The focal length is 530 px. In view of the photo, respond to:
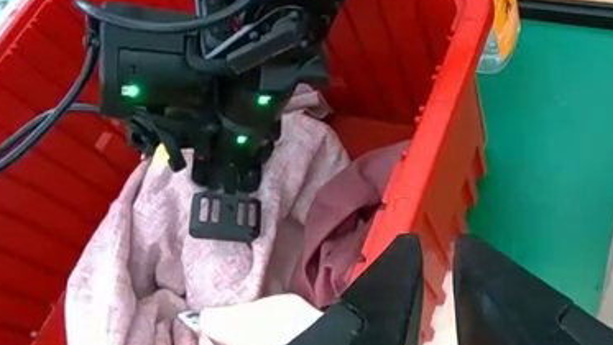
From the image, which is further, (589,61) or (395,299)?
(589,61)

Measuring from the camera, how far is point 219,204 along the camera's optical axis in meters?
0.43

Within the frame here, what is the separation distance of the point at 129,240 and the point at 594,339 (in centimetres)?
45.2

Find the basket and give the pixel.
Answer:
(411, 216)

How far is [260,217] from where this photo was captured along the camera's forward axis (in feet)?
1.45

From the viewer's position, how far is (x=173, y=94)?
34.7 cm

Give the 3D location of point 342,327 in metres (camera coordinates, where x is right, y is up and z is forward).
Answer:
(0.005, -0.020, 0.068)

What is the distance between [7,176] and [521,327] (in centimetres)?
54.3

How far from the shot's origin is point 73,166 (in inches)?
22.54

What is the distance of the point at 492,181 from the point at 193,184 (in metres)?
0.27

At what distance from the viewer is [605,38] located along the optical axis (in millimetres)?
511

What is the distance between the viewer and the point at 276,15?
315mm

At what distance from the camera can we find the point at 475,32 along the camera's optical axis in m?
0.32

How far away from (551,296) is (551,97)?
489 mm

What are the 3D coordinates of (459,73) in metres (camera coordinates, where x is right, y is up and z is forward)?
(0.091, 0.059, 0.307)

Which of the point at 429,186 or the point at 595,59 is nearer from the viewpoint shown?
the point at 429,186

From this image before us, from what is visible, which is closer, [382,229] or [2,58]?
[382,229]

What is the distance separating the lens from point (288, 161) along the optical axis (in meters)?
0.47
